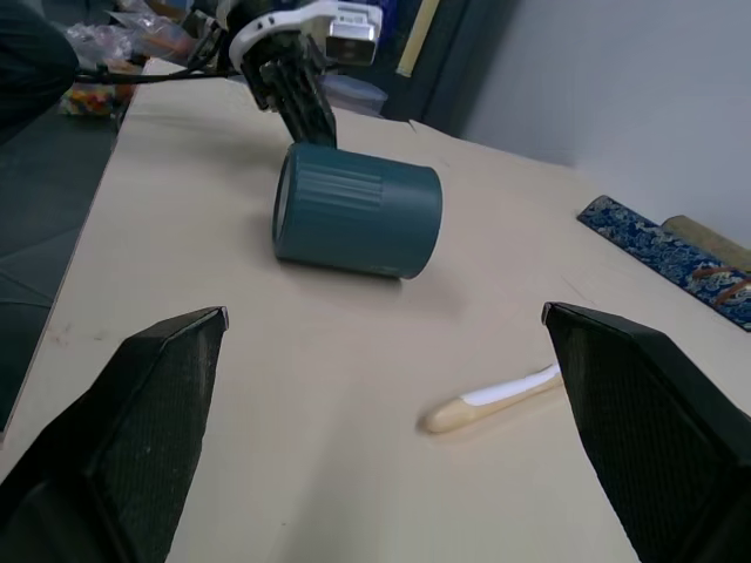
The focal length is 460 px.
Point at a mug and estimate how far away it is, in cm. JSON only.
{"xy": [357, 210], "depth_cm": 28.3}
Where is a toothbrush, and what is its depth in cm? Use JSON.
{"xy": [492, 398], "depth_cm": 24.7}
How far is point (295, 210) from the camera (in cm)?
27.0
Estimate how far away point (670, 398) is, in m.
0.063
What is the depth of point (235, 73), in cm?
37.2
